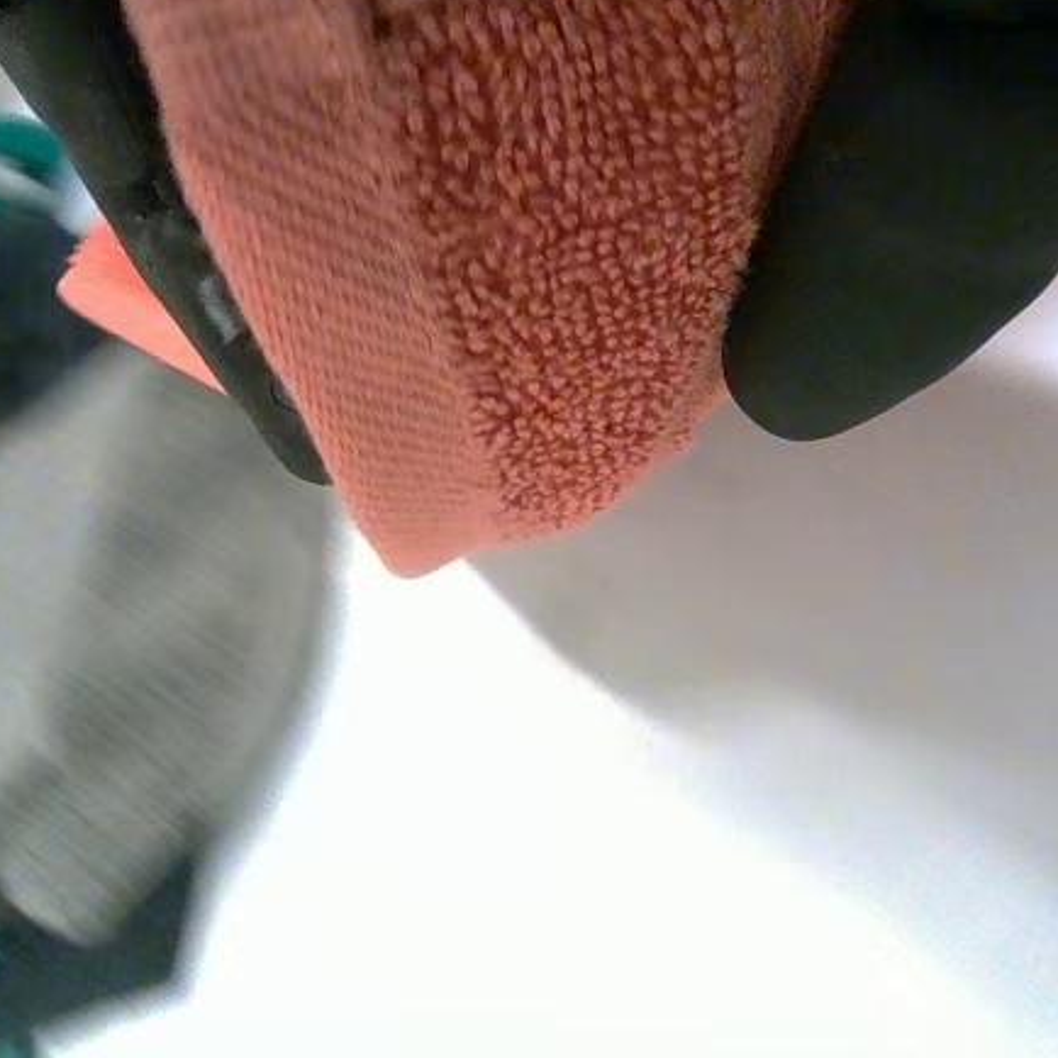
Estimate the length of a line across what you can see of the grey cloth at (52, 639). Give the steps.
Actual size: about 15.7 cm
Opposite edges: (52, 398), (52, 930)
Size in pixels = 930 - 398 = 532 px
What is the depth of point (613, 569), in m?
0.21
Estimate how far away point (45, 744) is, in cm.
24.2
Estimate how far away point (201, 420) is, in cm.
28.7
